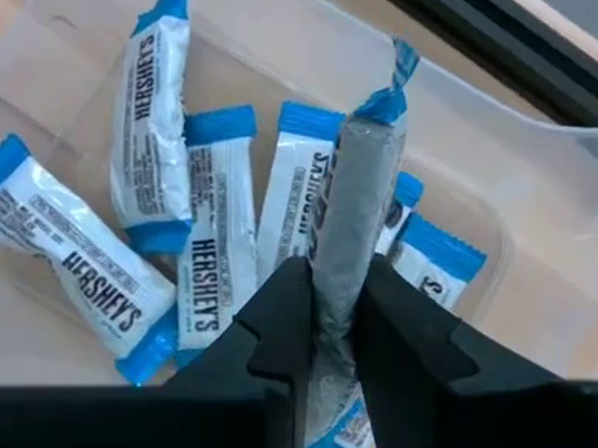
### From where this photo was taken, how far away is the blue-and-white packet at (354,203)?
[a] 8.3 centimeters
[b] 3.9 centimeters
[c] 37.1 centimeters
[d] 17.6 centimeters
a

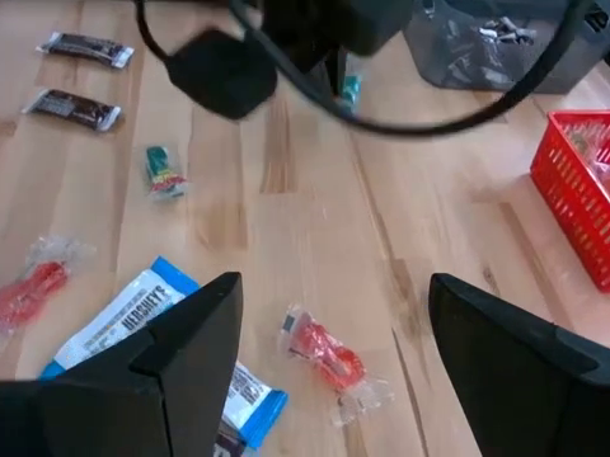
### From where this photo was taken, how far away is the blue packet at (121,316)?
[a] 11.5 centimeters
[b] 5.5 centimeters
[c] 24.1 centimeters
[d] 2.6 centimeters
c

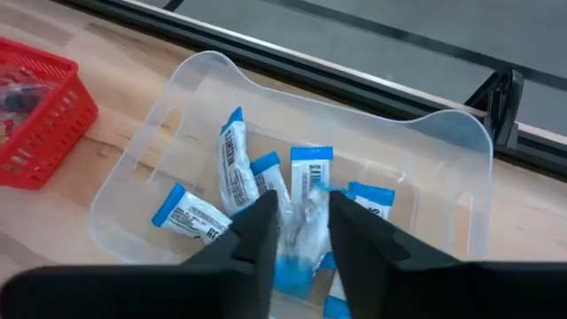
### From where this photo was taken, how far away is the blue-and-white packet at (303,234)?
[a] 5.7 centimeters
[b] 10.5 centimeters
[c] 19.5 centimeters
[d] 36.3 centimeters
c

